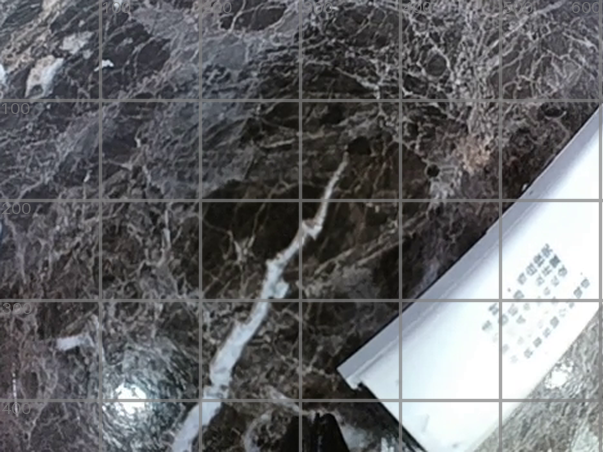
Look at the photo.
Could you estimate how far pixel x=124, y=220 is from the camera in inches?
4.4 inches
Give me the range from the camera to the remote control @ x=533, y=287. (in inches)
3.2 inches
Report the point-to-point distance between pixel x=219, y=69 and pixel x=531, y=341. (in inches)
4.2 inches
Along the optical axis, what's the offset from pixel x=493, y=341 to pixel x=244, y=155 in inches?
1.3 inches
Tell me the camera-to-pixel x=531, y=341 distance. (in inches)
3.2 inches
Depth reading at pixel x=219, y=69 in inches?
4.7 inches
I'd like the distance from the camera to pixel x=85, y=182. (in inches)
4.4 inches
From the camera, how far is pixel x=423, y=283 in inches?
4.3 inches
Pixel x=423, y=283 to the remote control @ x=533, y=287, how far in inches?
1.2 inches
